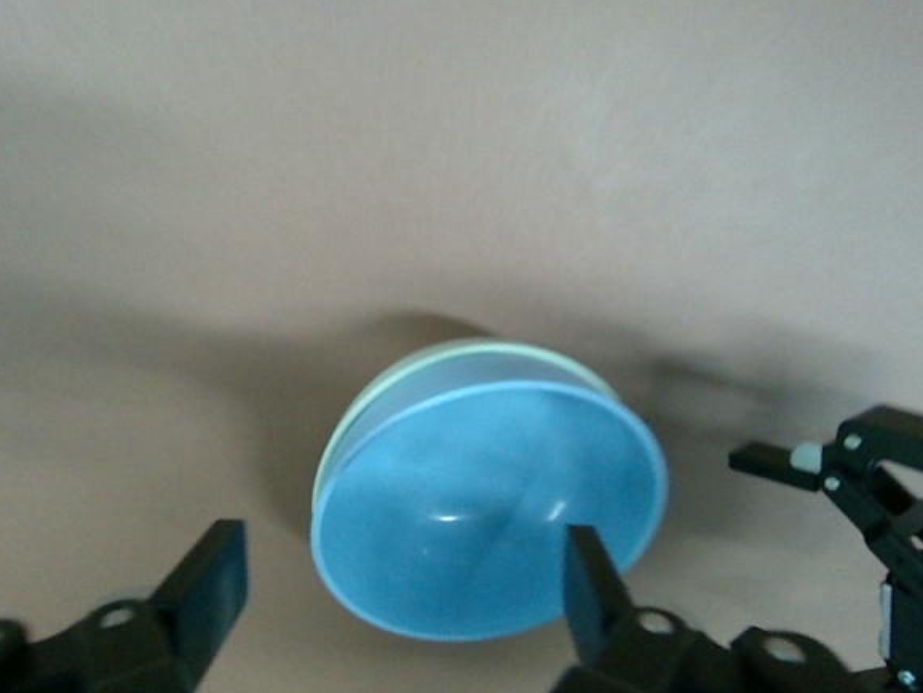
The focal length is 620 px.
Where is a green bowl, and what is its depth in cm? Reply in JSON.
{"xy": [408, 384], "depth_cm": 20.8}
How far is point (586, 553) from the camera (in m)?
0.136
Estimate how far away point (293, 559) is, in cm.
30.0
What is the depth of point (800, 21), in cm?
26.1
